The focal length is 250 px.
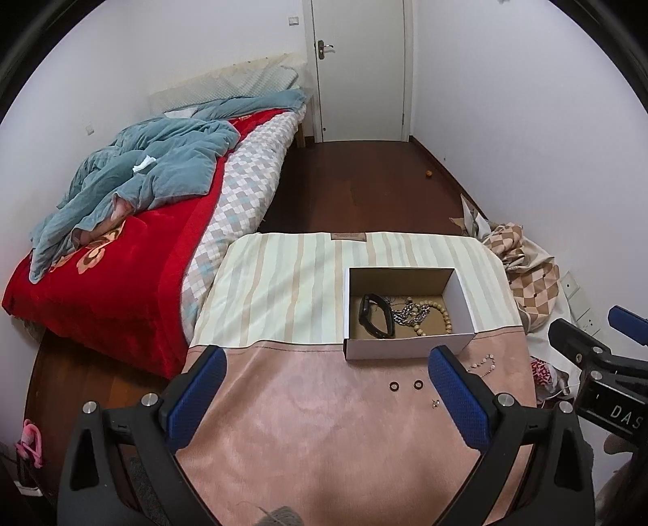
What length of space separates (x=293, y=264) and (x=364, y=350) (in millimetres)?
228

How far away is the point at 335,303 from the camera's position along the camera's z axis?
16.16 inches

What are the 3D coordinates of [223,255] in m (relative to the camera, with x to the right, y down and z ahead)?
(-0.224, -0.042, 0.511)

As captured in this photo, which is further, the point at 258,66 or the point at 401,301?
the point at 258,66

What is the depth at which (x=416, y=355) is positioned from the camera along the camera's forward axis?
0.329m

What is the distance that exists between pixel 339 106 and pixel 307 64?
0.525 m

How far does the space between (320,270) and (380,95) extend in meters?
2.179

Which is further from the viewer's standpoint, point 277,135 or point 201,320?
point 277,135

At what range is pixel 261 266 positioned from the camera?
1.560ft

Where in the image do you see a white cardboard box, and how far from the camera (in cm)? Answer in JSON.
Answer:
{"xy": [405, 349], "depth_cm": 31.3}

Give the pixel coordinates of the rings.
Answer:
(394, 385)

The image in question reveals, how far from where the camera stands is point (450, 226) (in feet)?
4.084

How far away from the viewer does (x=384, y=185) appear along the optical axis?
1.550 metres

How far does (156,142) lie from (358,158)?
153.5 cm

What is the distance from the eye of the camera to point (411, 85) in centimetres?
170.4

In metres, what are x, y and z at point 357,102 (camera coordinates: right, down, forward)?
(0.289, -1.583, 1.866)

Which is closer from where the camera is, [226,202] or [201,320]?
[201,320]

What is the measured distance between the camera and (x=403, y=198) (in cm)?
143.0

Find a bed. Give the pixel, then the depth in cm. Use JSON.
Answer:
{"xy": [122, 251], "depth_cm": 46.1}

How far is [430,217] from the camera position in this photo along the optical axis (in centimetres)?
130.0
